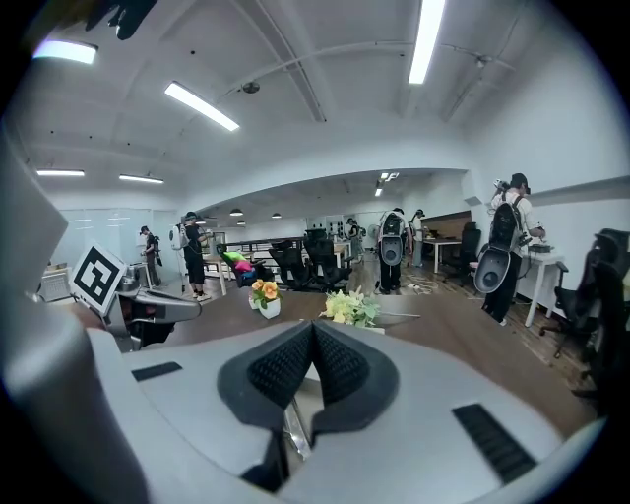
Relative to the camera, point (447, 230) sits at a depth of 3.04 m.
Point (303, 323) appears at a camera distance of 0.10 m.
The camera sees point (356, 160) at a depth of 2.38 m.
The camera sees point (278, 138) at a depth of 2.73 m.
